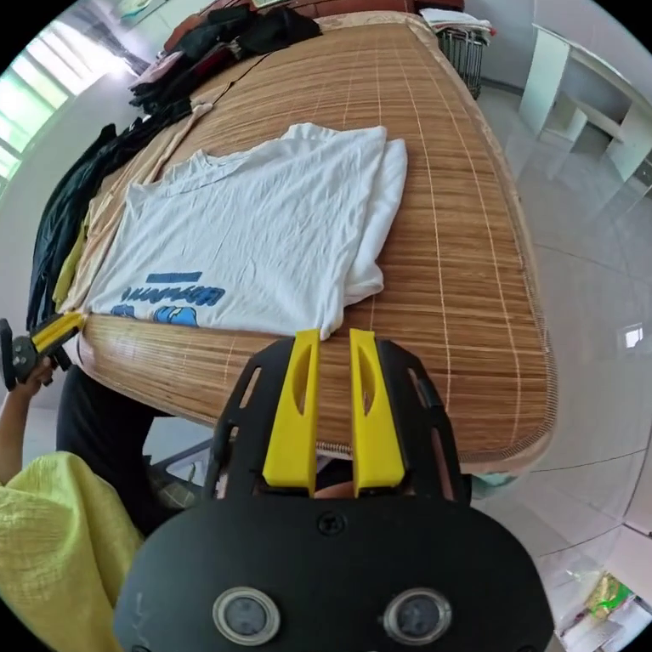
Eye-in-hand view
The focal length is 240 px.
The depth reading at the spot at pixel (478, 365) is 0.257 m.
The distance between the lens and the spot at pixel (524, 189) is 1.014 m.
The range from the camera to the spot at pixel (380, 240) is 0.342 m.
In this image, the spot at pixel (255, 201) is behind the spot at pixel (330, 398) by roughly 0.185 m.
